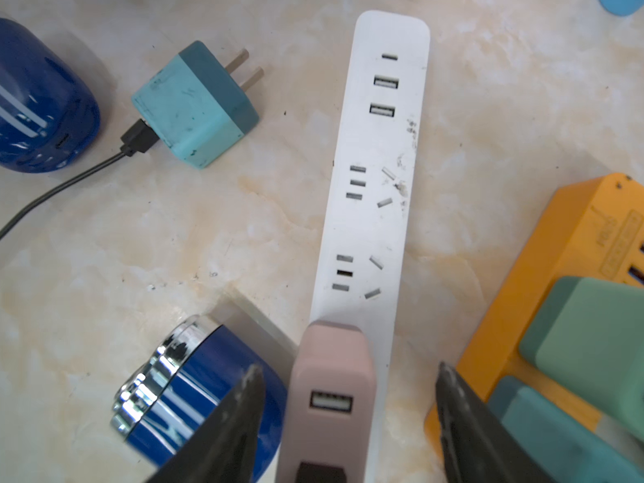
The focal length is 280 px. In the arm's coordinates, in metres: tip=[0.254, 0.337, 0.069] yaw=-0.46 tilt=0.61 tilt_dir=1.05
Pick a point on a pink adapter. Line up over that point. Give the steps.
Pink adapter: pixel (328, 354)
Spot straight below the gripper: (351, 384)
Error right in the image: about -0.008 m
Error up in the image: about 0.012 m
Image right, in the arm's axes = (cos(yaw), sin(yaw)) = (cos(-0.46), sin(-0.46)) = (0.896, -0.444)
Image up, in the arm's axes = (-sin(yaw), cos(yaw)) = (0.444, 0.896)
Move = error right * image right + error up * image up = -0.008 * (0.896, -0.444) + 0.012 * (0.444, 0.896) = (-0.002, 0.014) m
Goal = tip + move = (0.254, 0.337) + (-0.002, 0.014) = (0.252, 0.351) m
Length of the move = sqrt((-0.002)^2 + 0.014^2) = 0.014 m
Already lined up (within 0.02 m)? 0.014 < 0.02, so yes
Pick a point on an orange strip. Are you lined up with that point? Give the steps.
Orange strip: pixel (562, 254)
Spot straight below the gripper: (351, 384)
Error right in the image: about 0.101 m
Error up in the image: about 0.044 m
Image right, in the arm's axes = (cos(yaw), sin(yaw)) = (cos(-0.46), sin(-0.46)) = (0.896, -0.444)
Image up, in the arm's axes = (-sin(yaw), cos(yaw)) = (0.444, 0.896)
Move = error right * image right + error up * image up = 0.101 * (0.896, -0.444) + 0.044 * (0.444, 0.896) = (0.110, -0.005) m
Goal = tip + move = (0.254, 0.337) + (0.110, -0.005) = (0.364, 0.332) m
Length of the move = sqrt(0.110^2 + (-0.005)^2) = 0.110 m
Lined up (within 0.02 m)? 0.110 >= 0.02, so no
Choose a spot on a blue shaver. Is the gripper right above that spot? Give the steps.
Blue shaver: pixel (203, 365)
Spot straight below the gripper: (351, 384)
Error right in the image: about -0.063 m
Error up in the image: about -0.002 m
Image right, in the arm's axes = (cos(yaw), sin(yaw)) = (cos(-0.46), sin(-0.46)) = (0.896, -0.444)
Image up, in the arm's axes = (-sin(yaw), cos(yaw)) = (0.444, 0.896)
Move = error right * image right + error up * image up = -0.063 * (0.896, -0.444) + (-0.002) * (0.444, 0.896) = (-0.057, 0.026) m
Goal = tip + move = (0.254, 0.337) + (-0.057, 0.026) = (0.197, 0.363) m
Length of the move = sqrt((-0.057)^2 + 0.026^2) = 0.063 m
Lined up (within 0.02 m)? 0.063 >= 0.02, so no
